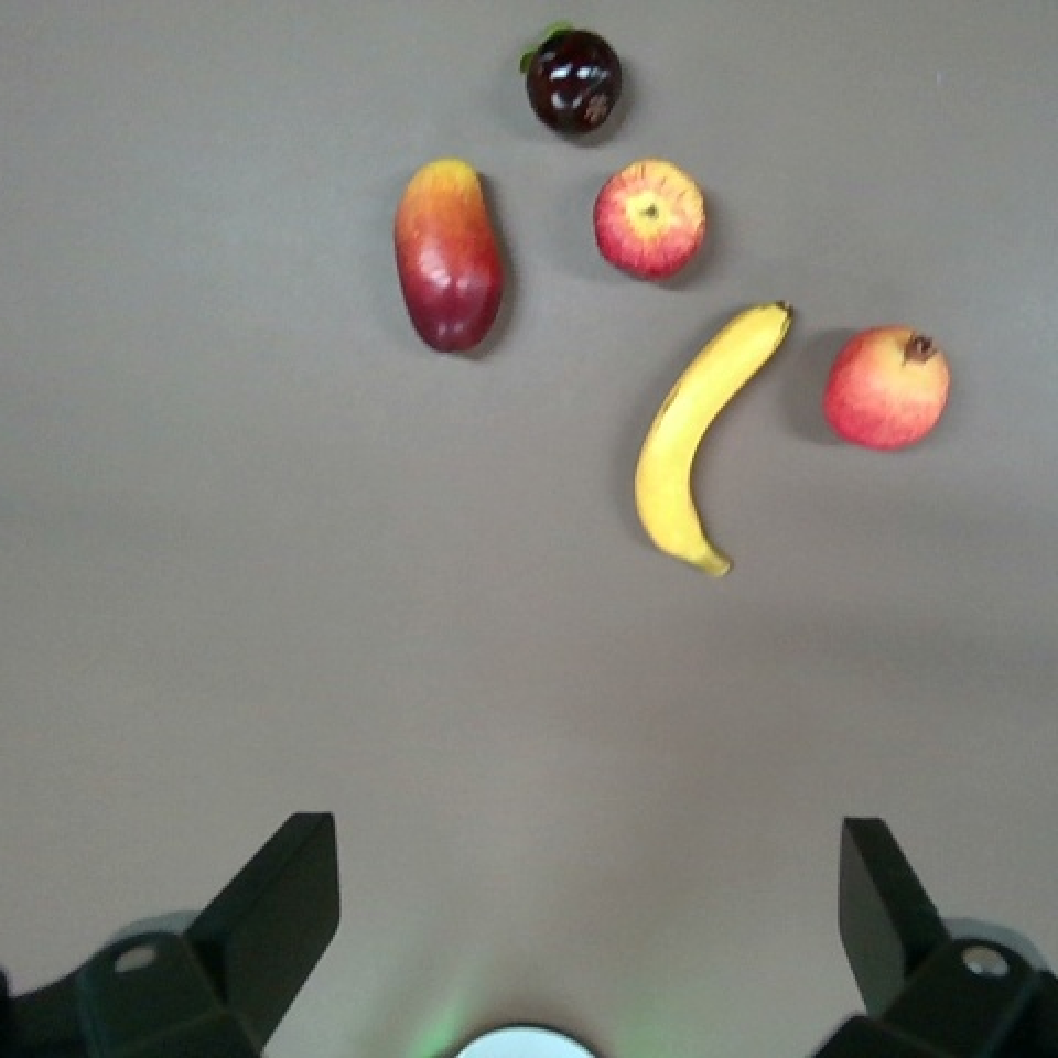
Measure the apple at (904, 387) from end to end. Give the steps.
Real size ≈ 7.5 cm
Edge pixels: (825, 387), (948, 387)
Size in pixels = 948 - 825 = 123 px
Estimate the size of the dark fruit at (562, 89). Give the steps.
Real size ≈ 6.0 cm
Edge pixels: (538, 117), (606, 42)
Size in pixels = √((606 - 538)² + (117 - 42)²) = 101 px
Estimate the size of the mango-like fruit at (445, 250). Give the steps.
Real size ≈ 11.7 cm
Edge pixels: (428, 163), (466, 349)
Size in pixels = √((466 - 428)² + (349 - 163)²) = 190 px
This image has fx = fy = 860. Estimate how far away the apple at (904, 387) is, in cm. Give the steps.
Depth = focal length × real size / size in pixels = 860 × 7.5 / 123 = 52.4 cm
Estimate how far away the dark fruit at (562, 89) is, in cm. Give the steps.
Depth = focal length × real size / size in pixels = 860 × 6.0 / 101 = 51.1 cm
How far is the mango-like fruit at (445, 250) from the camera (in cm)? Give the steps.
Depth = focal length × real size / size in pixels = 860 × 11.7 / 190 = 53.0 cm
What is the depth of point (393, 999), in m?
0.716
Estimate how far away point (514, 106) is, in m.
0.567
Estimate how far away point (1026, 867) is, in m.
0.661
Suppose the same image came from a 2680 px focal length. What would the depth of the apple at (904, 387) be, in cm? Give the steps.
Depth = focal length × real size / size in pixels = 2680 × 7.5 / 123 = 163.4 cm
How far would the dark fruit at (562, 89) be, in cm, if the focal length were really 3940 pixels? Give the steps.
Depth = focal length × real size / size in pixels = 3940 × 6.0 / 101 = 234.1 cm
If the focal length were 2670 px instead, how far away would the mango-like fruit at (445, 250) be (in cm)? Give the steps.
Depth = focal length × real size / size in pixels = 2670 × 11.7 / 190 = 164.4 cm
